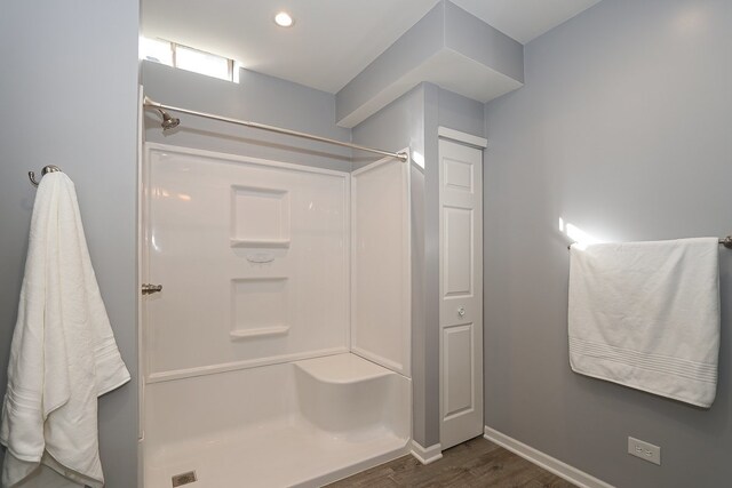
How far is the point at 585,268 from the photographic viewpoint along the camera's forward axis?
1.84 metres

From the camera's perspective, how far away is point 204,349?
7.54 ft

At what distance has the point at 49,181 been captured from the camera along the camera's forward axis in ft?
3.58

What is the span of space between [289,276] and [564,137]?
6.71 ft

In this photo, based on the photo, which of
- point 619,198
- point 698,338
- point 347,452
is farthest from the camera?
point 347,452

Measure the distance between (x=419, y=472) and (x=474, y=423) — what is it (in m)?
0.58

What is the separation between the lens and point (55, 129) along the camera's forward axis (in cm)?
117

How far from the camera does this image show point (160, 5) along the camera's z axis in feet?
6.23

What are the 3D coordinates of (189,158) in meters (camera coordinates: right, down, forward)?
(-1.17, -0.57, 2.27)

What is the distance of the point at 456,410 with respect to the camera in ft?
7.62

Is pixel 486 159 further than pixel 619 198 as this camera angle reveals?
Yes

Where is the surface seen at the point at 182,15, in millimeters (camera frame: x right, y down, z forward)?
(-1057, -1317, 1979)

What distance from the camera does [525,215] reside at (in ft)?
7.34

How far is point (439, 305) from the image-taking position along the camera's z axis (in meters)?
2.25

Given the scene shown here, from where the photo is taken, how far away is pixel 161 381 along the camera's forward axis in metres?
2.15

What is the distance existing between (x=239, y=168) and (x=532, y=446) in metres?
2.66

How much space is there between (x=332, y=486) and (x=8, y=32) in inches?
94.4

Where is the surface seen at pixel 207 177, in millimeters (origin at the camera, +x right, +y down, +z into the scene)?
(-1070, -448, 2320)

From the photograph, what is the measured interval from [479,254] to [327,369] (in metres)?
1.37

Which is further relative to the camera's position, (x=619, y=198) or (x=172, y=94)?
(x=172, y=94)

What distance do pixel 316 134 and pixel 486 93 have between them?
132 centimetres

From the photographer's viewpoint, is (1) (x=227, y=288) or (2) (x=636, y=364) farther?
(1) (x=227, y=288)

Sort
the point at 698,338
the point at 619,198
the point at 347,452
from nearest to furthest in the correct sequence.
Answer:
the point at 698,338 < the point at 619,198 < the point at 347,452
